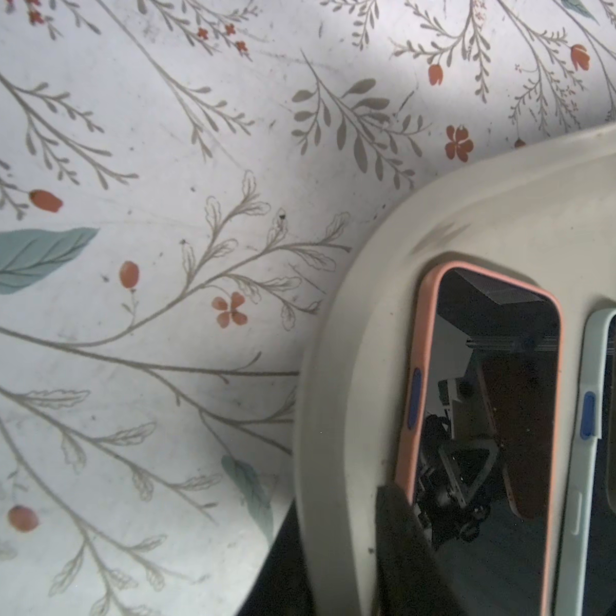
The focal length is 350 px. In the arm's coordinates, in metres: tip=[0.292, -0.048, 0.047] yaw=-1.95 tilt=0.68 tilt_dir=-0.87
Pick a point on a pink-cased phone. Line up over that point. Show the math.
Pink-cased phone: at (425, 311)
Spot straight below the gripper: (312, 464)
Offset right in the picture ≈ 0.038 m
Offset up in the picture ≈ 0.052 m
Picture right, in the arm's axes = (cos(yaw), sin(yaw)) = (cos(-1.95), sin(-1.95)) = (-0.370, -0.929)
Picture up, in the arm's axes = (-sin(yaw), cos(yaw)) = (0.929, -0.370)
Move = offset right * picture right + offset up * picture up = 0.038 * (-0.370, -0.929) + 0.052 * (0.929, -0.370) = (0.034, -0.055) m
Target = tip + move = (0.292, -0.048) + (0.034, -0.055) = (0.326, -0.103) m
Distance to move = sqrt(0.034^2 + (-0.055)^2) = 0.065 m
Lined up before the move (within 0.02 m)? 0.065 >= 0.02, so no
